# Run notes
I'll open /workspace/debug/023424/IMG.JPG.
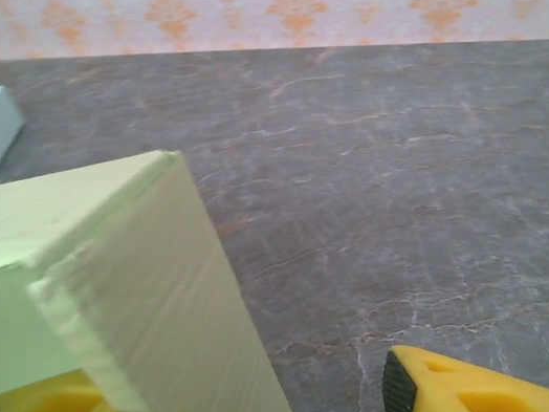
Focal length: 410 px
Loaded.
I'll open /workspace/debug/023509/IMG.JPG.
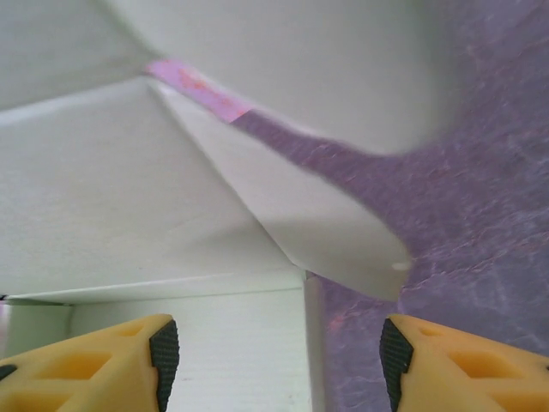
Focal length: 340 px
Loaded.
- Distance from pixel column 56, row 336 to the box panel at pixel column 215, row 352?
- Roughly 4 inches in a straight line.
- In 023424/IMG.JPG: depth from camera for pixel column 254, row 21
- Looks like 17 inches.
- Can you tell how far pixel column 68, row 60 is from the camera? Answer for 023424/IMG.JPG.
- 20 inches or so.
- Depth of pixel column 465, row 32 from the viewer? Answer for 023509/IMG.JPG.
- Roughly 12 inches.
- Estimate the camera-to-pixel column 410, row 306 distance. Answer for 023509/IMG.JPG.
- Around 10 inches.
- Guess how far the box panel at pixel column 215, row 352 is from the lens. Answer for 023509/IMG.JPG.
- Approximately 7 inches.
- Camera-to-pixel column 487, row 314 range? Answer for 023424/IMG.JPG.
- Around 9 inches.
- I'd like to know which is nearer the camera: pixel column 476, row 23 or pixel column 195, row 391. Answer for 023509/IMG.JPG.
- The nearer one is pixel column 195, row 391.
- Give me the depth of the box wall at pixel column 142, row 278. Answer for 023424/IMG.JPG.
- Its depth is about 3 inches.
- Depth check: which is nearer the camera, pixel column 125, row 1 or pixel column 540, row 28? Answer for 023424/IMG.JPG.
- Pixel column 540, row 28.
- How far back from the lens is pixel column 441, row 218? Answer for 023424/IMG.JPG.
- That's 10 inches.
